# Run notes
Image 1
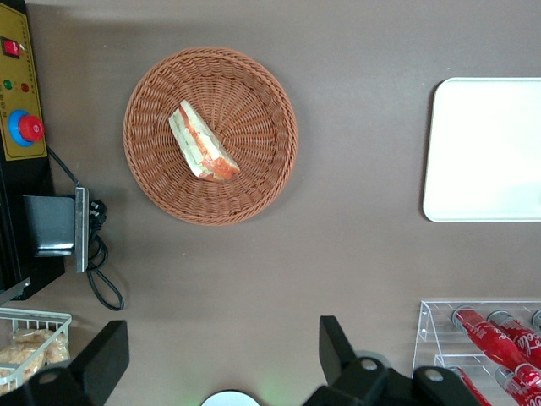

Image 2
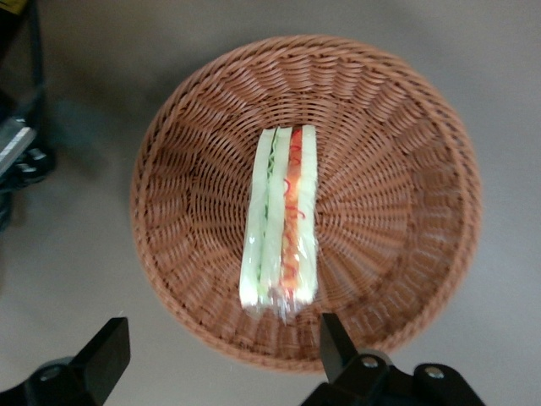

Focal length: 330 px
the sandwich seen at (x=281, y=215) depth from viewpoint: 24.4 centimetres.
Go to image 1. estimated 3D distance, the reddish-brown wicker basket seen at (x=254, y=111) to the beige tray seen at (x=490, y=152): 45.1 centimetres.
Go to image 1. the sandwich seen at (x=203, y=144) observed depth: 51.4 centimetres.
